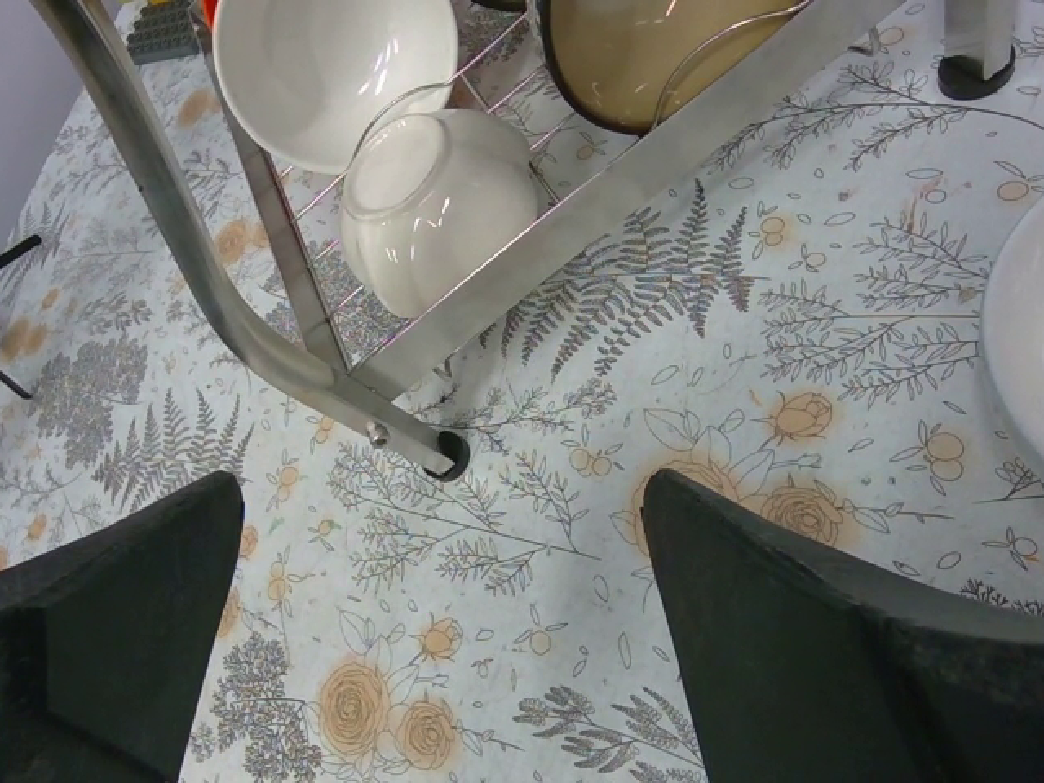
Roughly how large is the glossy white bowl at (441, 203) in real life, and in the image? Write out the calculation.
Real size ≈ 9.0 cm
Edges: (349, 263), (513, 128)
Size in the image = √((513 − 349)² + (263 − 128)²) = 212 px
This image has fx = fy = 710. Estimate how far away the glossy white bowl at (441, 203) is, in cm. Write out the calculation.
Distance = focal length × real size ÷ size in the image = 710 × 9.0 ÷ 212 = 30.1 cm
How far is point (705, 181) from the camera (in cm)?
31.4
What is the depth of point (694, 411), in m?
0.282
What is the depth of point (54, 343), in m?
0.591
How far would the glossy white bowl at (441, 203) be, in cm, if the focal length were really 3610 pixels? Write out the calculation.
Distance = focal length × real size ÷ size in the image = 3610 × 9.0 ÷ 212 = 153.3 cm
